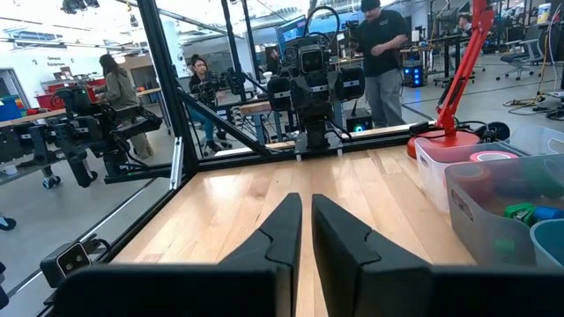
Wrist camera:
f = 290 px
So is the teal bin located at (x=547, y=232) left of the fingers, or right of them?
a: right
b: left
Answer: a: right
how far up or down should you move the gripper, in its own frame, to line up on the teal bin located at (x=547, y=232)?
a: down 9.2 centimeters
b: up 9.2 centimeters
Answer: a: down 9.2 centimeters
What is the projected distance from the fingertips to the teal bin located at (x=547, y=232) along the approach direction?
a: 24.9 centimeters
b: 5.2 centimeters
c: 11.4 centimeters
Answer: c: 11.4 centimeters
